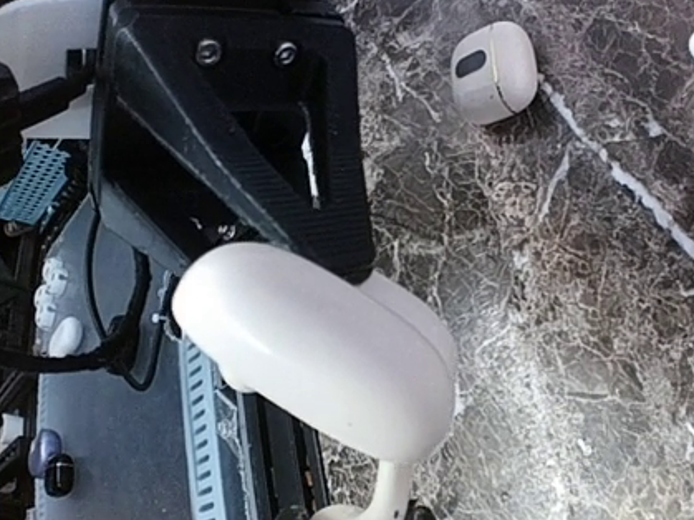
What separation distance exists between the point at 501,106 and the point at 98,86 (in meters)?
0.180

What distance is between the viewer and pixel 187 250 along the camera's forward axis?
0.453ft

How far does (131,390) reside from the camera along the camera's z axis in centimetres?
45.9

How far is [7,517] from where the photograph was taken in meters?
0.715

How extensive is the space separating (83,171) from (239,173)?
69.8 centimetres

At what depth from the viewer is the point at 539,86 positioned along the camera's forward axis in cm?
25.8

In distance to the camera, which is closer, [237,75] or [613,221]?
[237,75]

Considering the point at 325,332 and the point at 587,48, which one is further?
the point at 587,48

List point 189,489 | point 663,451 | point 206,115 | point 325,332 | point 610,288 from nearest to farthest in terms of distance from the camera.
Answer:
1. point 325,332
2. point 206,115
3. point 663,451
4. point 610,288
5. point 189,489

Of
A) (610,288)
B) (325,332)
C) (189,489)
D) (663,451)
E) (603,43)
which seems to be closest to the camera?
(325,332)

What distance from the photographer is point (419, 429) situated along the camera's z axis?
84mm

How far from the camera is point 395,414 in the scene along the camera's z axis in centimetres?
8.3

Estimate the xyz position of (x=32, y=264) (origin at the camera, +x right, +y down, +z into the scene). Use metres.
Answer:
(-2.043, 0.037, 3.306)

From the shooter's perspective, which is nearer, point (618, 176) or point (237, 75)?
point (237, 75)

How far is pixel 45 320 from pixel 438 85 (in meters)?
0.610

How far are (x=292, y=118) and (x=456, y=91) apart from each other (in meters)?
0.143

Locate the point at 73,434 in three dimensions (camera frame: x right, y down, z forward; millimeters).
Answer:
(-285, 184, 529)

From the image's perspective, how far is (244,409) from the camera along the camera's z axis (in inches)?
13.50

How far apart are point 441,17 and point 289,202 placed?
25.9 cm

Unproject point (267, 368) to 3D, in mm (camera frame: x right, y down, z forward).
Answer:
(-12, 17, 85)

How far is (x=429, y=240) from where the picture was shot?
0.281m

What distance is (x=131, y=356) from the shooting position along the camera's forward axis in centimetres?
46.1

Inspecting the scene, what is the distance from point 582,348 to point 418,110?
6.63 inches
